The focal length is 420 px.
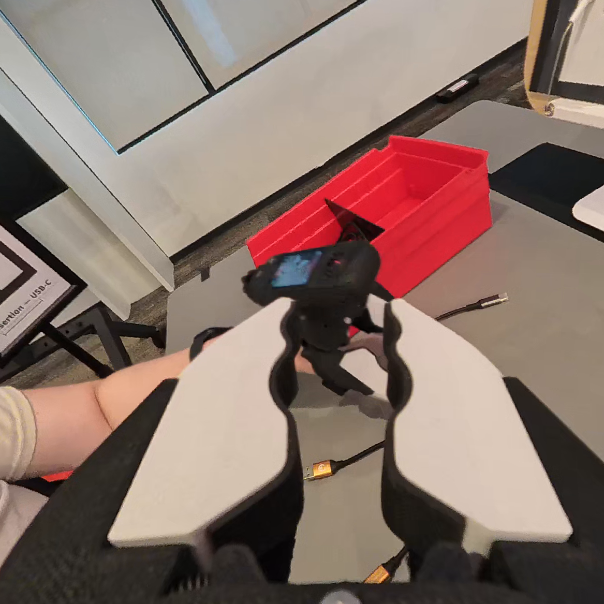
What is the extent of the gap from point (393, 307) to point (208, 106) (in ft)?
9.764

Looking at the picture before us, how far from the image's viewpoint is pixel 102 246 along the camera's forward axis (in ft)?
9.316

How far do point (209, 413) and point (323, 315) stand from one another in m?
0.262

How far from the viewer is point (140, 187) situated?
2918 millimetres

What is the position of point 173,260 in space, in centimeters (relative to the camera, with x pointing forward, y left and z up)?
(321.8, 91.8, 28.2)

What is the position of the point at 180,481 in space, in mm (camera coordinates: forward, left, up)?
(72, 20, -31)

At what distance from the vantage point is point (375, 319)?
0.363 m

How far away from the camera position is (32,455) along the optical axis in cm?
45.1

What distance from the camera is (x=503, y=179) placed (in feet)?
1.976

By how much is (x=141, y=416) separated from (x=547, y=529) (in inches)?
3.00

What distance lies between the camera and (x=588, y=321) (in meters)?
0.368

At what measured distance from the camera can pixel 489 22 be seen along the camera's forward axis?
285.9 cm

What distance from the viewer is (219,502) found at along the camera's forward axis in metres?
0.067

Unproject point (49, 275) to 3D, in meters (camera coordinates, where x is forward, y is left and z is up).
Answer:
(1.007, 0.552, 0.051)

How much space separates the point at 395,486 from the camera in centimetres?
6.8
